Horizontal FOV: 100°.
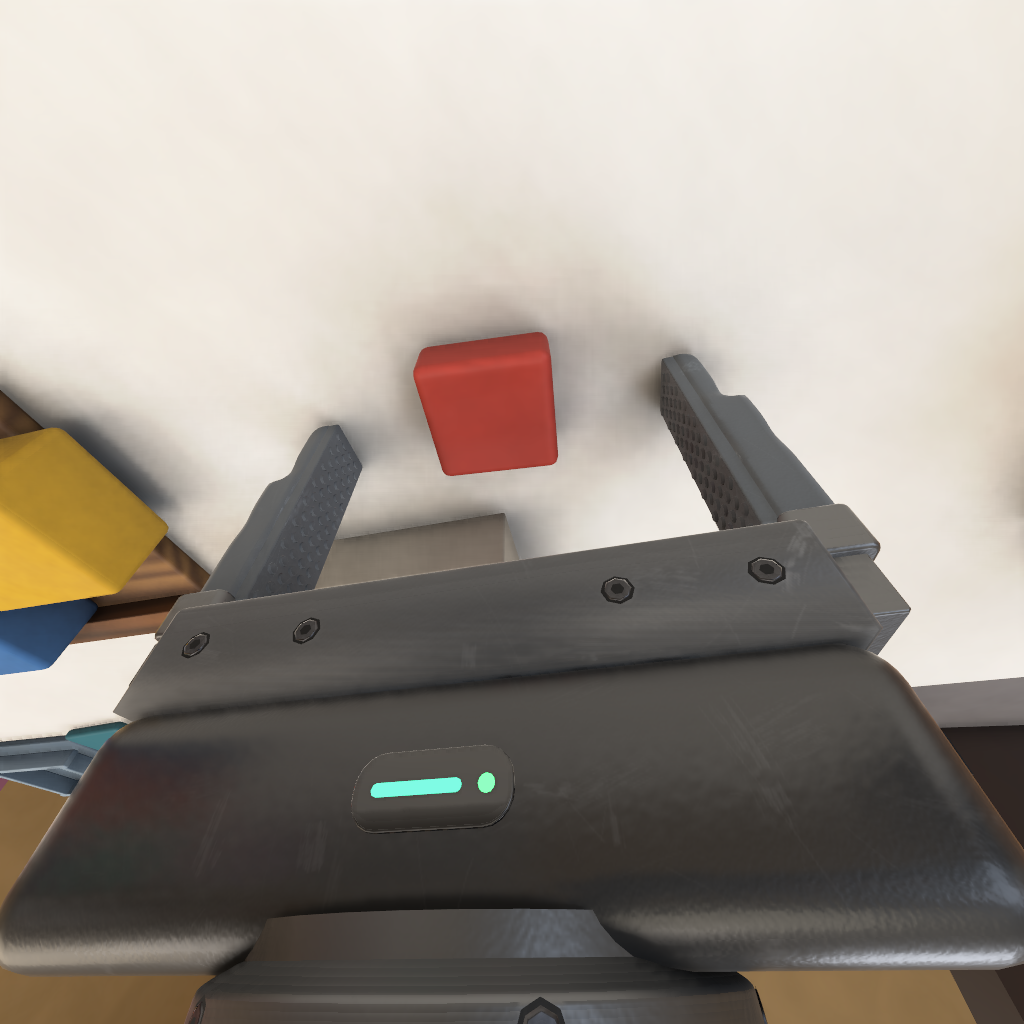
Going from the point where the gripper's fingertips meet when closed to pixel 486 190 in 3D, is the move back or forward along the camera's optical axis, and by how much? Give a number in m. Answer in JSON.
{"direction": "back", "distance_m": 0.044}

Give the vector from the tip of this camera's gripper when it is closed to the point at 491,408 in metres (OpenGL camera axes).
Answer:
(-0.001, -0.002, 0.023)

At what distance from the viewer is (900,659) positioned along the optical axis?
0.275 meters

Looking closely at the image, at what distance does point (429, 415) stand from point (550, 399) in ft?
0.121

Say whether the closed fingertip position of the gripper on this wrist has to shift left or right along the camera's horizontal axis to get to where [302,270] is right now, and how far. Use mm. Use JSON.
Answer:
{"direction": "left", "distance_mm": 53}

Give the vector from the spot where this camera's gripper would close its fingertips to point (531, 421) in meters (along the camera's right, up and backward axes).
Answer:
(0.011, -0.006, 0.019)

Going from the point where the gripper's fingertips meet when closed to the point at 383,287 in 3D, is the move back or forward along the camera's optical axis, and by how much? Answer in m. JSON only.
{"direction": "back", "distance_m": 0.029}

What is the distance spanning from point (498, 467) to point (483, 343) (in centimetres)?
3.9

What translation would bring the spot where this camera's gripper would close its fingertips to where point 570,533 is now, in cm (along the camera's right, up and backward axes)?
(3.1, -4.3, -4.1)

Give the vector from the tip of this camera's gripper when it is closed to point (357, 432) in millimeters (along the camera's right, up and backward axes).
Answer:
(-51, -5, -4)

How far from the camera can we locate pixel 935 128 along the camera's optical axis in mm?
99

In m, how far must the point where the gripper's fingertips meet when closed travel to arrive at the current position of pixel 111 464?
0.150

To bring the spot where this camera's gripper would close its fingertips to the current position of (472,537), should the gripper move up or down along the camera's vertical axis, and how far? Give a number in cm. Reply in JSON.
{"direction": "down", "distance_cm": 4.4}

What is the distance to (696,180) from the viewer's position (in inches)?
4.15

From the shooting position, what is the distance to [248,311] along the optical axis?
12.6cm

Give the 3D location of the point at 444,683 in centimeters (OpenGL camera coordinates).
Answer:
(-1.0, -2.4, -6.1)

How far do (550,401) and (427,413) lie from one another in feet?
0.122

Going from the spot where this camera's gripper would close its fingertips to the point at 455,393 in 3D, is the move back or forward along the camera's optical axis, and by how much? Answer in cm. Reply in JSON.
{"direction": "back", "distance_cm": 2.6}

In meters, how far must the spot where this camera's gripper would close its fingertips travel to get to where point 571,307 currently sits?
0.043

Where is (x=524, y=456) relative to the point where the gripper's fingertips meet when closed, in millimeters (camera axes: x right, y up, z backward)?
(9, -15, 10)
